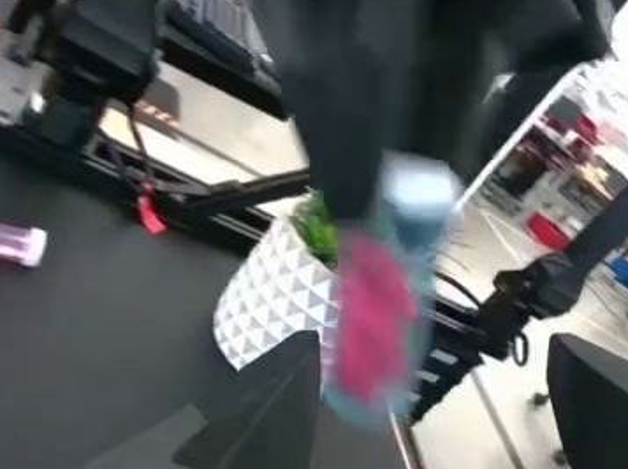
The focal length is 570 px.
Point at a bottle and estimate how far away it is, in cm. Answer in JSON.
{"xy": [377, 348], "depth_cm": 13.0}
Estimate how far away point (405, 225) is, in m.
0.12
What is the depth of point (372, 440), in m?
0.51
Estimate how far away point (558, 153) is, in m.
5.33
